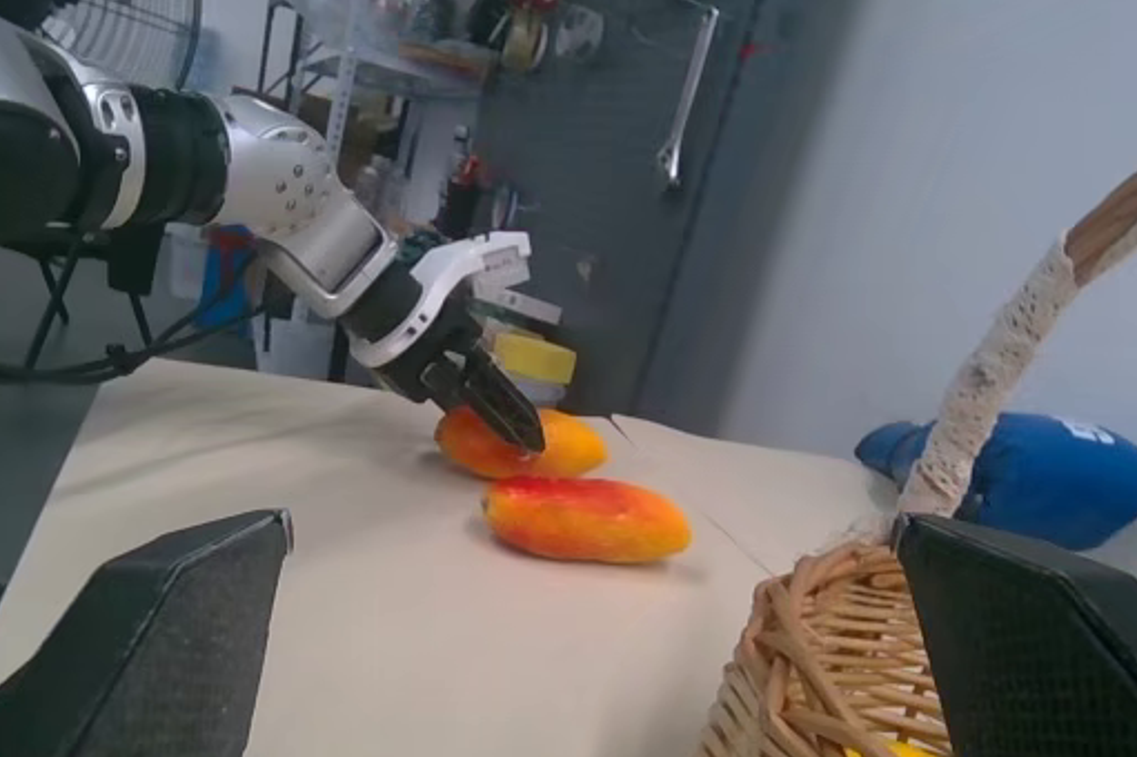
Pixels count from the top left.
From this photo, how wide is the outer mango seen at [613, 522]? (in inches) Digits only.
1.6
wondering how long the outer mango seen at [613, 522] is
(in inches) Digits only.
4.3
